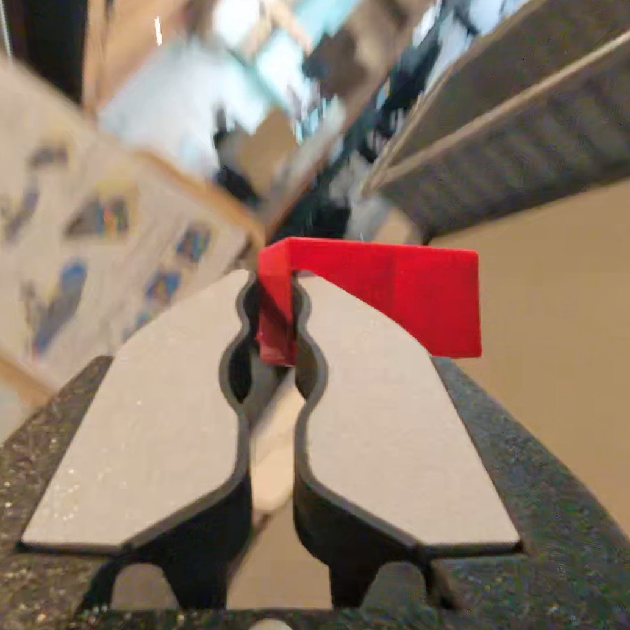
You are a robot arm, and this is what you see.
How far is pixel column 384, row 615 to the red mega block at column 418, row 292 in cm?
Somewhere around 10.1cm.
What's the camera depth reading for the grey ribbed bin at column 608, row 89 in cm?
39.4cm, roughly.
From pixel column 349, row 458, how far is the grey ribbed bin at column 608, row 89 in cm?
About 42.9cm apart.
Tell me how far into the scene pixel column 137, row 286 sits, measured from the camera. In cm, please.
I'd say 58.9cm.
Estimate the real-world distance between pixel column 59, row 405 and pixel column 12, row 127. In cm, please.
That's roughly 65.1cm.
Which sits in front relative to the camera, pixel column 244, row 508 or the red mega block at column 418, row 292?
Pixel column 244, row 508 is nearer.
